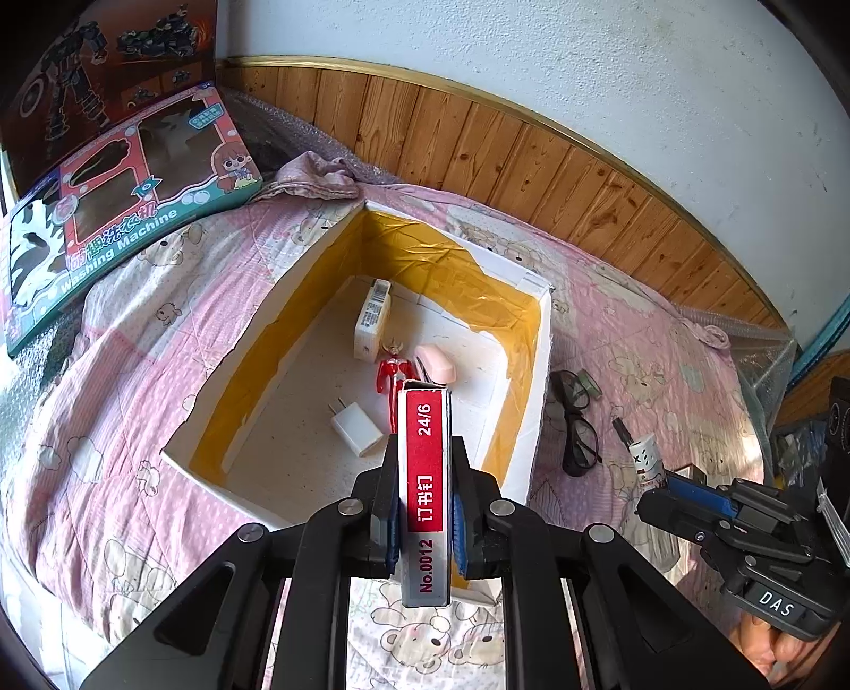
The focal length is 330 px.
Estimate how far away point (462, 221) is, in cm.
55.4
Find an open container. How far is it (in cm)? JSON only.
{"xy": [537, 381], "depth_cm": 26.3}
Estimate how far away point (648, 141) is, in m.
0.376
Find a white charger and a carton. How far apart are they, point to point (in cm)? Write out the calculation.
White charger: pixel (356, 432), depth ~ 28.9 cm
Carton: pixel (372, 322), depth ~ 31.7 cm
Gap across the image ~ 10.4 cm
Depth gap = 31.7 - 28.9 = 2.8 cm
Straight-line distance = sqrt(gap across the image**2 + depth gap**2) = sqrt(10.4**2 + 2.8**2) = 10.8 cm
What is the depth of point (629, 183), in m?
0.453
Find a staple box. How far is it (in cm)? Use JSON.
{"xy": [425, 493], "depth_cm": 8.5}
